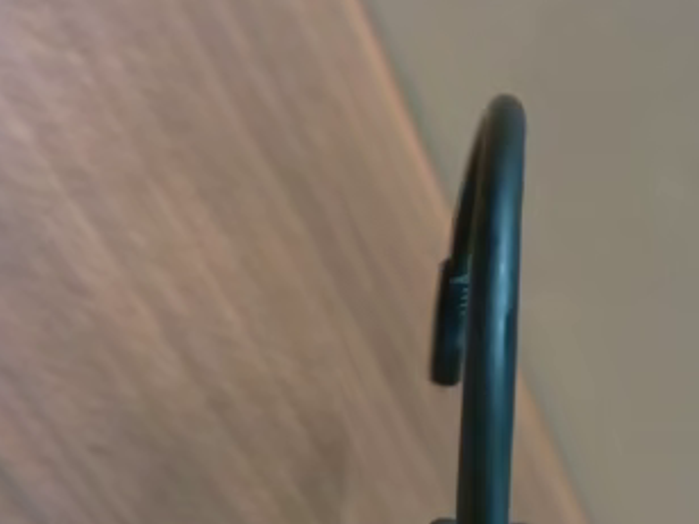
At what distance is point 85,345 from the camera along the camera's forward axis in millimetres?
199

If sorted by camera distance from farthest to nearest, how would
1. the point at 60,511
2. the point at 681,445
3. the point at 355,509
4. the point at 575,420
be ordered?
the point at 575,420
the point at 681,445
the point at 355,509
the point at 60,511

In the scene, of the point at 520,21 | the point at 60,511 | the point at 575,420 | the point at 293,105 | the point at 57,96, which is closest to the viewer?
the point at 60,511

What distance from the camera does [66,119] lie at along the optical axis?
21.4 cm

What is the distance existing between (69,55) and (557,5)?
0.610 feet

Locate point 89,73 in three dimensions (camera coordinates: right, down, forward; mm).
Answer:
(-70, -52, 223)

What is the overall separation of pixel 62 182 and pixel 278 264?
7.4 cm

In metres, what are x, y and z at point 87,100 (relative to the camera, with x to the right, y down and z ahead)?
(-0.070, -0.044, 0.220)

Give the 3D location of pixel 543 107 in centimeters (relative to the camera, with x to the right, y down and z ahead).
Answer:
(8.6, -6.8, 31.8)

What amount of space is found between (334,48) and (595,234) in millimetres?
140

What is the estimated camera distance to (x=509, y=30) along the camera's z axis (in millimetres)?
313

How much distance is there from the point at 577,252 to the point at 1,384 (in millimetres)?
241

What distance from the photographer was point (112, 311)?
0.207 m

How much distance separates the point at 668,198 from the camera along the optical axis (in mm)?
302

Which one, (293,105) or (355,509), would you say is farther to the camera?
(293,105)

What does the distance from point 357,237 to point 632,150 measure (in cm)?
12.3

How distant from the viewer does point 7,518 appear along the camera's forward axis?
174 millimetres

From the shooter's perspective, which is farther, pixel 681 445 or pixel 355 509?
pixel 681 445

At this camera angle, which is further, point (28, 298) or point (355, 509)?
point (355, 509)

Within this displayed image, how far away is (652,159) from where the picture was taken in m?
0.300

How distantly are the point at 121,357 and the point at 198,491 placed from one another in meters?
0.042

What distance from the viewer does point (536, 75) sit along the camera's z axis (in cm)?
31.4

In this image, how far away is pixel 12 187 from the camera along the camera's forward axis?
19.7 cm
